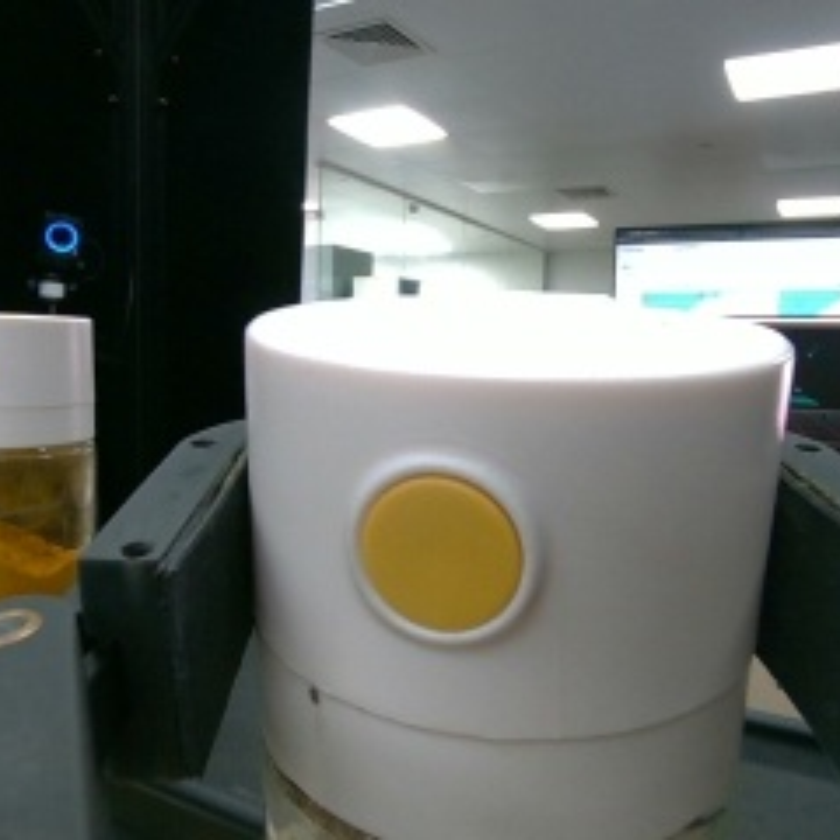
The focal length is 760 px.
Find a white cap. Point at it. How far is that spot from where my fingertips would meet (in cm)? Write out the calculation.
Where the fingertips would meet: pixel (482, 465), depth: about 11.2 cm
White cap: pixel (5, 362), depth: about 23.4 cm
Forward = object depth - fingertip depth = 23.4 - 11.2 = 12.2 cm
Right of the fingertips: about -13.7 cm
Down from the fingertips: about -2.4 cm
Total distance = sqrt(forward^2 + right^2 + down^2) = sqrt(12.2^2 + (-13.7)^2 + (-2.4)^2) = 18.5 cm
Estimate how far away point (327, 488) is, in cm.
7.3
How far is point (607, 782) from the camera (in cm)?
7.4
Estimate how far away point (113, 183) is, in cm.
125.7
